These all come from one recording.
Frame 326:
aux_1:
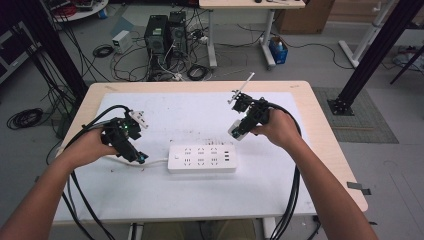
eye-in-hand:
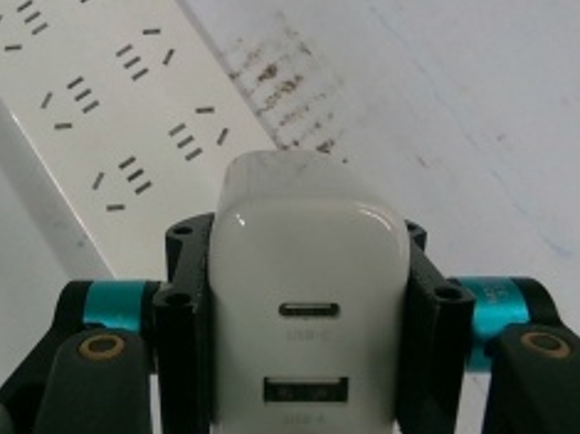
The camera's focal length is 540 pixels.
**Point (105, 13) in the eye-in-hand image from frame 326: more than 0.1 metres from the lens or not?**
Yes

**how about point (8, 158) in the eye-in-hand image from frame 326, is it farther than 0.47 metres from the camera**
No

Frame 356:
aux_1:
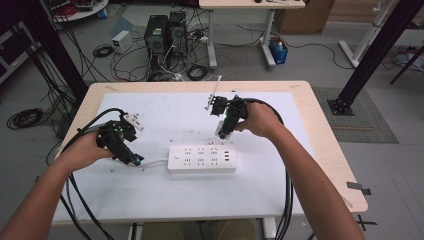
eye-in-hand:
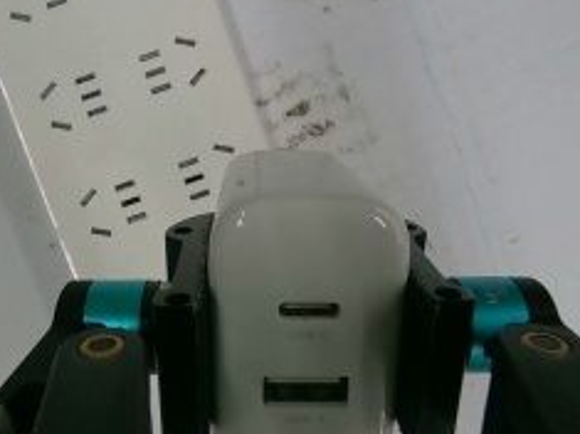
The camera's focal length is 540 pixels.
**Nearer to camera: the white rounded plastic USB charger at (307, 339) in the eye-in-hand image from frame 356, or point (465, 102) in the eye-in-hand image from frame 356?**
white rounded plastic USB charger at (307, 339) in the eye-in-hand image from frame 356

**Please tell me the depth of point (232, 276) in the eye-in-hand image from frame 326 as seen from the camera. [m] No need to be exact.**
0.08

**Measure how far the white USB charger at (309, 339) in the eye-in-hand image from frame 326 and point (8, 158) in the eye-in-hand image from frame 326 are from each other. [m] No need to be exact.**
0.22

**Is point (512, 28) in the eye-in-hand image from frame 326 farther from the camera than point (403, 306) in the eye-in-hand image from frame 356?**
Yes

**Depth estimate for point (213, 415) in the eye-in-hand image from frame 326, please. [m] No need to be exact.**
0.09

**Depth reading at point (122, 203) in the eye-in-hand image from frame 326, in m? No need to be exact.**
0.22

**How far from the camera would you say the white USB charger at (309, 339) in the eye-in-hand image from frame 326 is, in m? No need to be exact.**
0.08

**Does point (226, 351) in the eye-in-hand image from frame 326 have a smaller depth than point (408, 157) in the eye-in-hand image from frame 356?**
Yes

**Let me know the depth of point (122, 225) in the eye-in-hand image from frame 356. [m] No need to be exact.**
0.20

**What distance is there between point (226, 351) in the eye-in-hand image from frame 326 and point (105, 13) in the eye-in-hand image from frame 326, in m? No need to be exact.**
0.19

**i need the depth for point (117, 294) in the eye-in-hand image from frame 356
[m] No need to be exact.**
0.08

